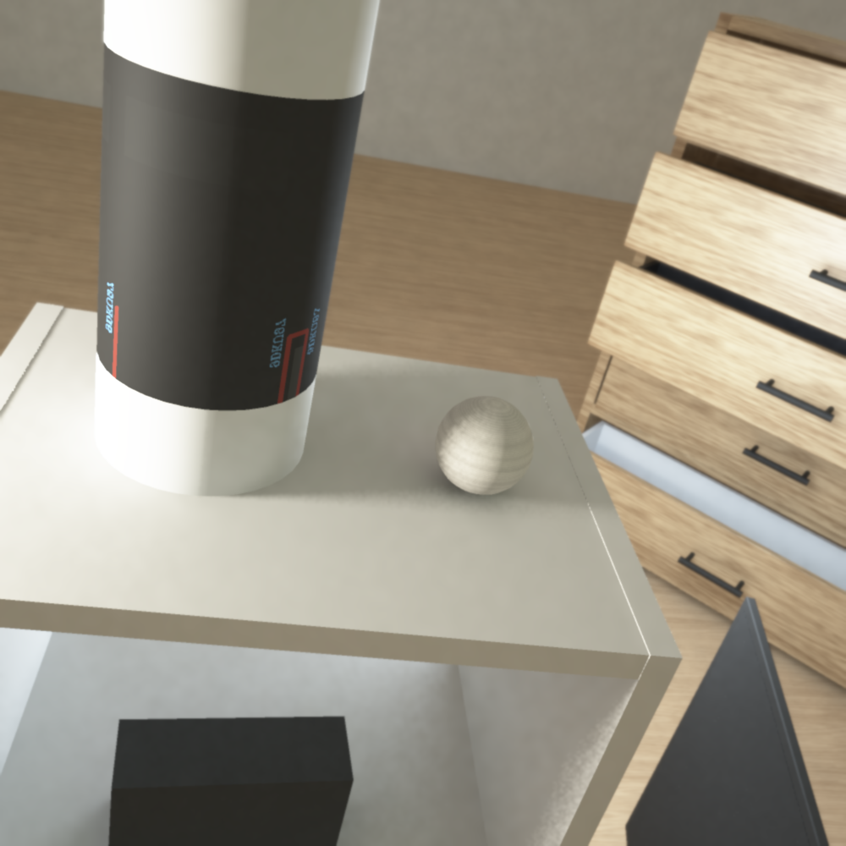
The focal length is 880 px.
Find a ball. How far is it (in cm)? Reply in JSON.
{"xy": [484, 445], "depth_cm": 36.3}
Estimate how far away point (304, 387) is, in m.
0.354
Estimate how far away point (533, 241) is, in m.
2.790
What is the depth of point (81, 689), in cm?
50.8
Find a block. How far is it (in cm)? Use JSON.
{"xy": [230, 782], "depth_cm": 41.2}
